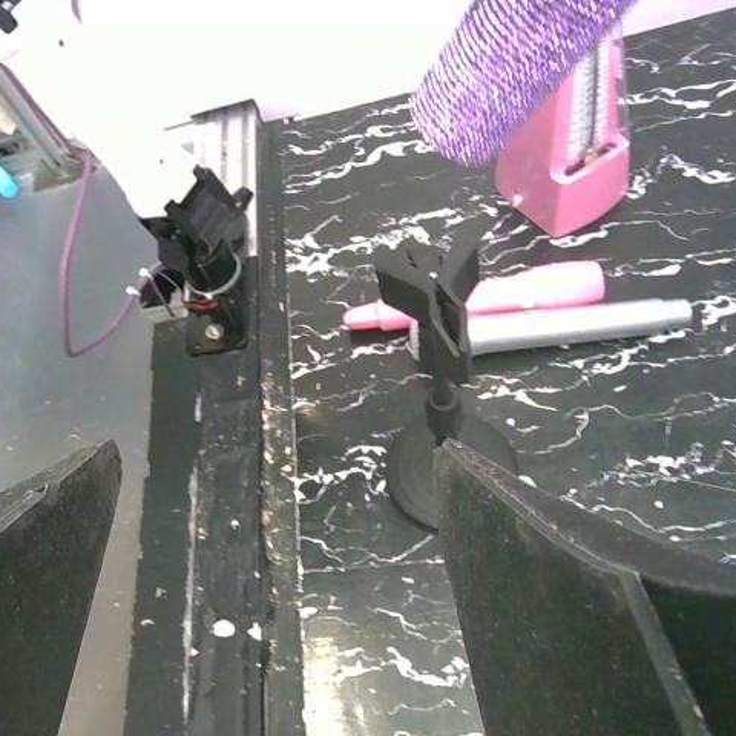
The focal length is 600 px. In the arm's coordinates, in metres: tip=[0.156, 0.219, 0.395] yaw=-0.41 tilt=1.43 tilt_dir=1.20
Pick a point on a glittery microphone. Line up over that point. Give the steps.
Glittery microphone: at (512, 49)
Where the gripper would land: (407, 653)
Gap right in the image ≈ 0.076 m
Gap up in the image ≈ 0.109 m
Image right, in the arm's axes = (cos(yaw), sin(yaw)) = (cos(-0.41), sin(-0.41)) = (0.917, -0.399)
Image up, in the arm's axes = (-sin(yaw), cos(yaw)) = (0.399, 0.917)
Move = gap right × image right + gap up × image up = 0.076 × (0.917, -0.399) + 0.109 × (0.399, 0.917) = (0.113, 0.070) m
Target = tip + move = (0.156, 0.219) + (0.113, 0.070) = (0.269, 0.289) m
Length of the move = √(0.113² + 0.070²) = 0.133 m
Lined up before the move (within 0.02 m)? 0.133 ≥ 0.02, so no
